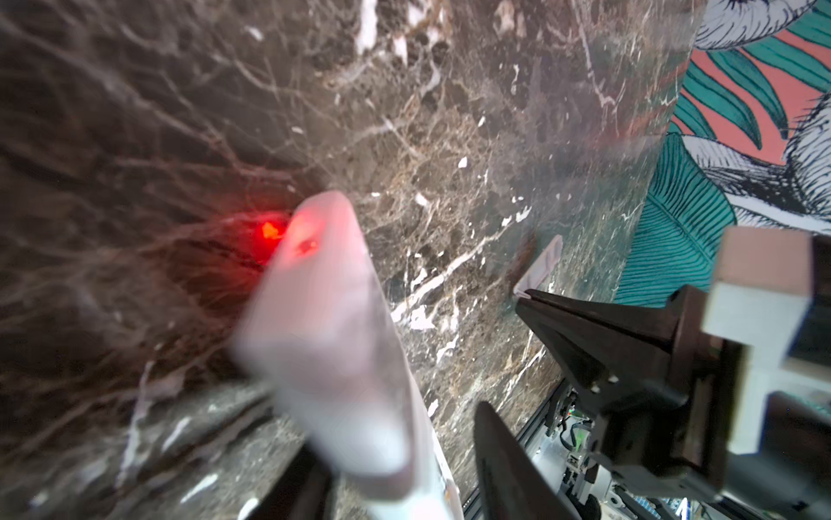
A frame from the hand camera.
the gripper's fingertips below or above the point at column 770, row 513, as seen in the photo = Above.
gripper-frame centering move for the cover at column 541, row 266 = Right by 11.1 cm / down by 2.8 cm.
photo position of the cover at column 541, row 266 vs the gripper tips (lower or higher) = Higher.
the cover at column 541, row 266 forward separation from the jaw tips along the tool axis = 14.3 cm.
